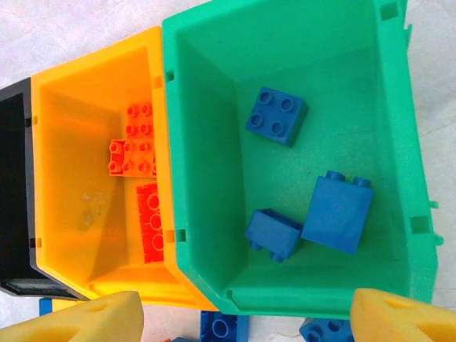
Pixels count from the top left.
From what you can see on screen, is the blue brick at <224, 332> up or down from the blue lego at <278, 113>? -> Down.
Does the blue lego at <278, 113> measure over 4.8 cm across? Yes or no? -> No.
